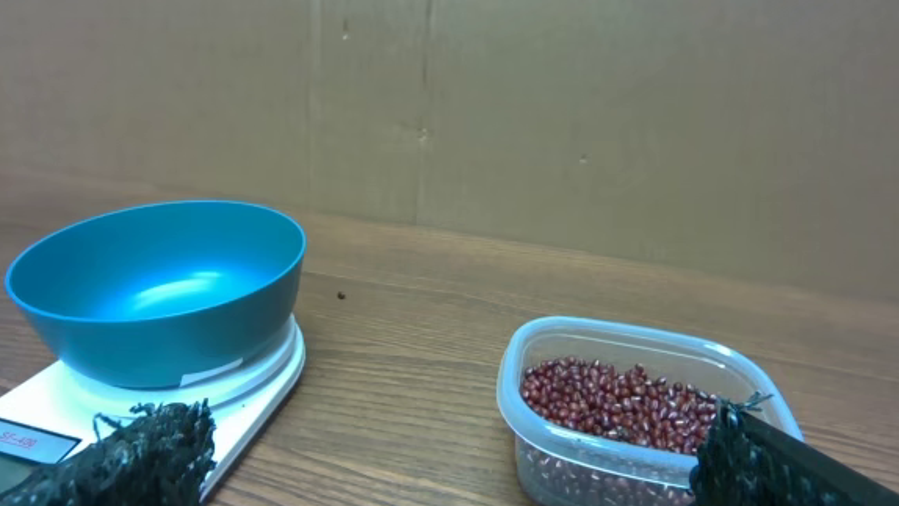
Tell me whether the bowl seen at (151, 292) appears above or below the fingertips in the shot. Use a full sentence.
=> In the shot, the bowl seen at (151, 292) is above the fingertips.
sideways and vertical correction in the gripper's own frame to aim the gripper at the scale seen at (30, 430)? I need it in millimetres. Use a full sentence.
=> The gripper should go 247 mm to the left and 144 mm down.
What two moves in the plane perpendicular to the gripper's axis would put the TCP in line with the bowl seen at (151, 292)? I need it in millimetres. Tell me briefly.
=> Go 233 mm to the left and 116 mm down.
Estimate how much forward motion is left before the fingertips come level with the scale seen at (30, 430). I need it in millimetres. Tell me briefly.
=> 144 mm forward.
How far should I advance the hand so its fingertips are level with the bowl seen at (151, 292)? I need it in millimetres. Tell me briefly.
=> About 253 mm, forward only.
